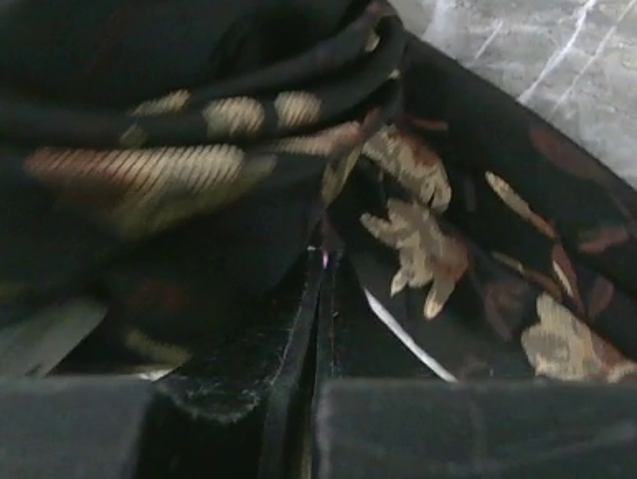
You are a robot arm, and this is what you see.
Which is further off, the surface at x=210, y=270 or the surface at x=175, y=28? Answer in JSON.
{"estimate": "surface at x=210, y=270"}
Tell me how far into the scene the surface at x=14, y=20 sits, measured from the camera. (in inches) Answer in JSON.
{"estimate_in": 2.8}
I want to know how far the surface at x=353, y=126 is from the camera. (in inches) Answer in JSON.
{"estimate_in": 4.1}
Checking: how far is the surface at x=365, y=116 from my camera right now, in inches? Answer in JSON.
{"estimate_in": 4.2}
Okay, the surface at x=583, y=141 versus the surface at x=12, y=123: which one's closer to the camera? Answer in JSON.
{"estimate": "surface at x=12, y=123"}
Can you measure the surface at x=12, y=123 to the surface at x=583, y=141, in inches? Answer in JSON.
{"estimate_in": 4.4}
